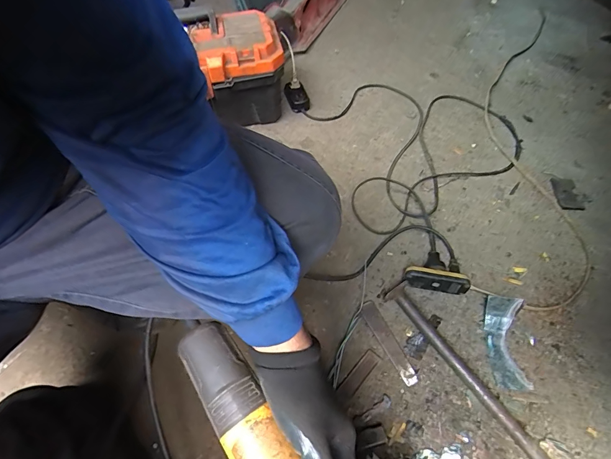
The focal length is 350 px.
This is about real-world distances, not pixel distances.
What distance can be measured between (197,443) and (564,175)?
929 millimetres

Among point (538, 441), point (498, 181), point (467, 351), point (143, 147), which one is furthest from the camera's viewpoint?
point (498, 181)

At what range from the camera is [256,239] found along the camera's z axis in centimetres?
30.1

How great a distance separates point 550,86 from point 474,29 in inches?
14.14

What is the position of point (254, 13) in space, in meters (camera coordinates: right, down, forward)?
(-0.115, -0.489, 0.801)

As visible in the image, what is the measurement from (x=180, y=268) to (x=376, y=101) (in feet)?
2.70

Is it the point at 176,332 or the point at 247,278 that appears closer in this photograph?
the point at 247,278

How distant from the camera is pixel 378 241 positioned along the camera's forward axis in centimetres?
70.8

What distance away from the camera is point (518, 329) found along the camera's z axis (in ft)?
2.02

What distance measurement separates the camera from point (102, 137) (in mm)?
238

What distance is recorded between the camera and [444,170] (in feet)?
2.69

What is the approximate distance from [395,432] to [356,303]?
0.21m

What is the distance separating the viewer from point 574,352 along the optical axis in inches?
23.26

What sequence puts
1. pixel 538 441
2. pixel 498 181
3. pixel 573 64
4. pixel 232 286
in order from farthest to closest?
pixel 573 64, pixel 498 181, pixel 538 441, pixel 232 286

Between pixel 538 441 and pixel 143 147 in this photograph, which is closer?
pixel 143 147

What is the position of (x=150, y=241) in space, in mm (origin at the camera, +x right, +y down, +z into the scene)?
(-125, 9, 285)

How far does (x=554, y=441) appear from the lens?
0.51 metres

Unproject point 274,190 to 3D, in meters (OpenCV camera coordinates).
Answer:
(-0.031, -0.040, 0.362)

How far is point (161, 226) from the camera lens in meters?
0.27

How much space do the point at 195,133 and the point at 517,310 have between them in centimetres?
59.5

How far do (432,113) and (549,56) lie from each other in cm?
55.0

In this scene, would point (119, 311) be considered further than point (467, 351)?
No

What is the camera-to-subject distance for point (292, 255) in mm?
330
